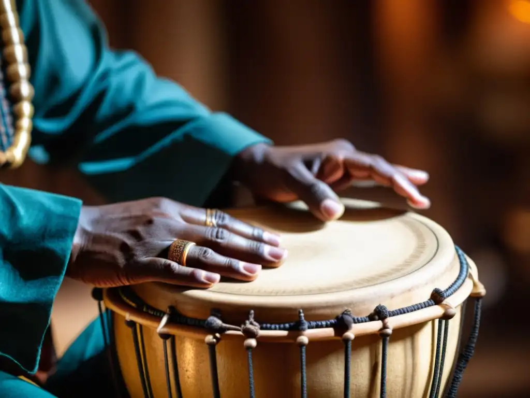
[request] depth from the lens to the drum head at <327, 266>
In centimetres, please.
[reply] Around 70.6 centimeters.
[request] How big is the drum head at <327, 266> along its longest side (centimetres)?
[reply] Around 26.8 centimeters.
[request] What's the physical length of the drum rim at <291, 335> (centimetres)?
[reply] Around 30.6 centimeters.
